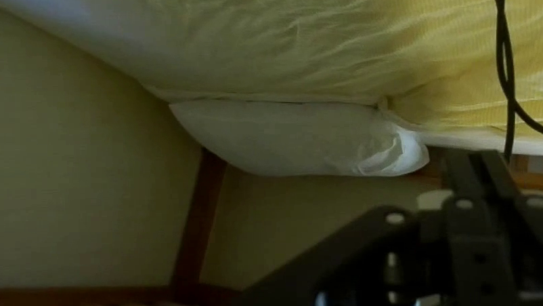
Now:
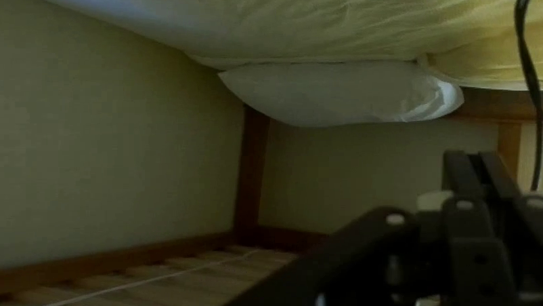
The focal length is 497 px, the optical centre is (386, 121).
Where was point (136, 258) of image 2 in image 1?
[43, 302]
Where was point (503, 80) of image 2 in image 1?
[463, 125]
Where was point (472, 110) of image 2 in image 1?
[435, 170]
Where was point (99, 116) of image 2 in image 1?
[29, 135]
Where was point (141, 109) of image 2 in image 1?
[80, 135]
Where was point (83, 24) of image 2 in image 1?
[28, 35]
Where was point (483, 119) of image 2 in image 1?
hidden
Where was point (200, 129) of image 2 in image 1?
[146, 167]
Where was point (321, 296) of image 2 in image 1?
on the gripper
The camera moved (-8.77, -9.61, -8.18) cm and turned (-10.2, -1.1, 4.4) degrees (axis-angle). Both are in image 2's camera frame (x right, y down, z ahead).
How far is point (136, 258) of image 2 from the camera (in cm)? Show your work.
Same point in image 1: (43, 302)
Lens distortion: small
Corrected for the turn = (43, 302) rotated by (10.2, 1.1, -4.4) degrees = (84, 229)
Disparity in x = 84 − 136 = -52 px
Pixels from centre = 84 − 386 = -302 px
Depth = (focal length × move right − pixels from centre × move ahead) / disparity = (497 × (-8.77) − (-302) × (-8.18)) / (-52) = (-4358.69 − 2470.36) / (-52) = -6829.05 / (-52) = 131.3 cm
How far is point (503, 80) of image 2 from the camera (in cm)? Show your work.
Same point in image 1: (463, 125)
Lens distortion: small
Corrected for the turn = (463, 125) rotated by (10.2, 1.1, -4.4) degrees = (471, 29)
Disparity in y = 29 − 80 = -51 px
Pixels from centre = 29 − 121 = -92 px
Depth = (focal length × move down − pixels from centre × move ahead) / disparity = (497 × (-9.61) − (-92) × (-8.18)) / (-51) = (-4776.17 − 752.56) / (-51) = -5528.73 / (-51) = 108.4 cm
